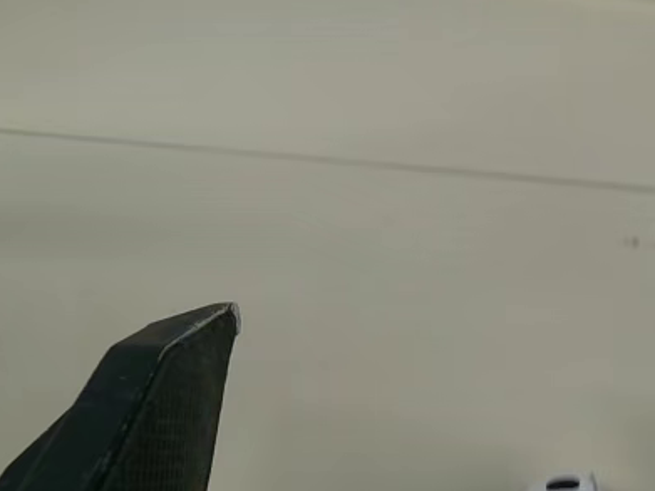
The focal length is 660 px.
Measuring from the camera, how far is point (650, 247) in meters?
0.172

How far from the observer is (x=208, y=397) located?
0.089 meters

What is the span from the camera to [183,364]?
0.081 metres

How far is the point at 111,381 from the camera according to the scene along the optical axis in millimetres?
73

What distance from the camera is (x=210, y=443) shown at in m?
0.089

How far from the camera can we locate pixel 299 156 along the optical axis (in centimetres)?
22.8

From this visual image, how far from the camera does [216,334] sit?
0.095 m

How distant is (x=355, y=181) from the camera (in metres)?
0.214
